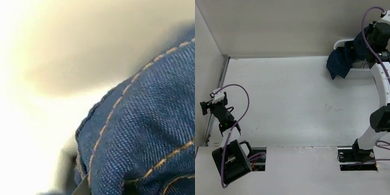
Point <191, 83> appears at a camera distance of 11.1 cm.
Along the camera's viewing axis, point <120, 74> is 45.2 cm out.
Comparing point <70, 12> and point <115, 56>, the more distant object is point <115, 56>.
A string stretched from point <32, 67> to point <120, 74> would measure 11.2 cm.
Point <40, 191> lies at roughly 43.1 cm from the camera.
